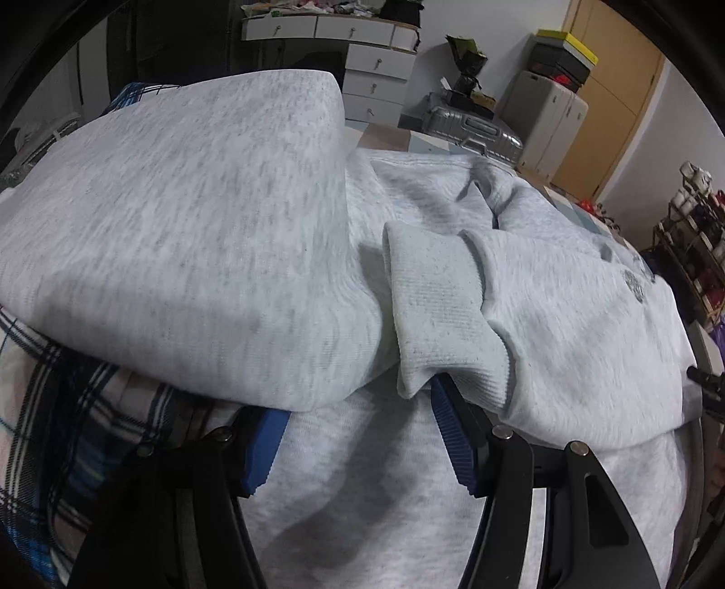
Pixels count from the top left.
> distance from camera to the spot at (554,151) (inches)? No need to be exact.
42 in
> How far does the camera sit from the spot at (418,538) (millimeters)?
85 mm
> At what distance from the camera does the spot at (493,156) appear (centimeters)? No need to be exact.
105 cm
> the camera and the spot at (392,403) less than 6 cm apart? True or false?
False
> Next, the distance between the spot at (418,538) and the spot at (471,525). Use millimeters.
25 mm
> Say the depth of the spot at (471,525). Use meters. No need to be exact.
0.09 m
